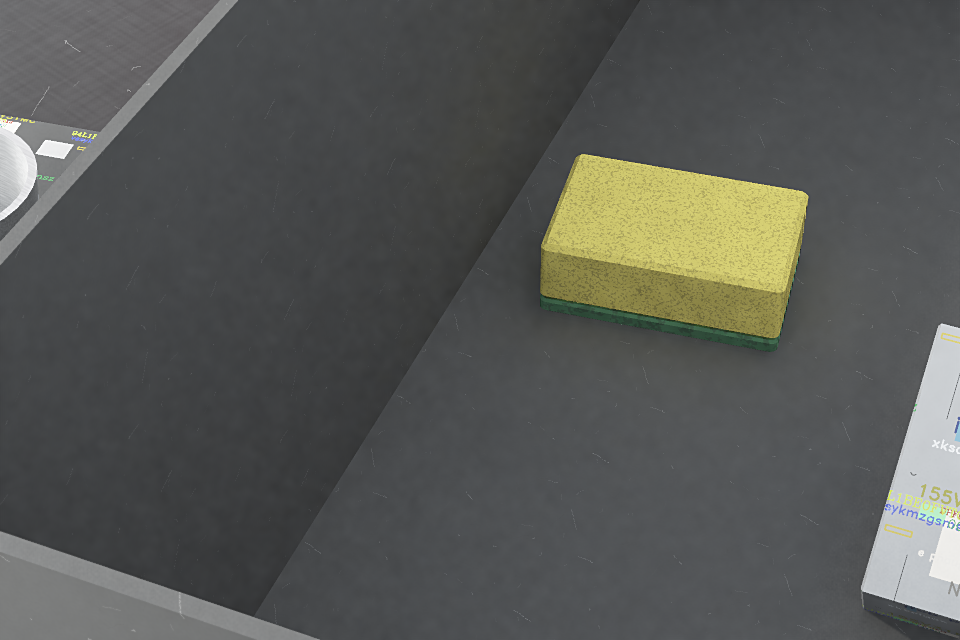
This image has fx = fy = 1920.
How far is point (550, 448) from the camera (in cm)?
67.5
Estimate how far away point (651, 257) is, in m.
0.700
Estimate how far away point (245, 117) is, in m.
0.517
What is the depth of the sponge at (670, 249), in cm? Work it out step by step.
Real size ≈ 9.2 cm
Opposite edges: (548, 227), (795, 273)
Size in the image = √((795 − 548)² + (273 − 227)²) = 251 px
Distance from the camera = focal length × real size / size in the image = 1920 × 9.2 / 251 = 70.4 cm
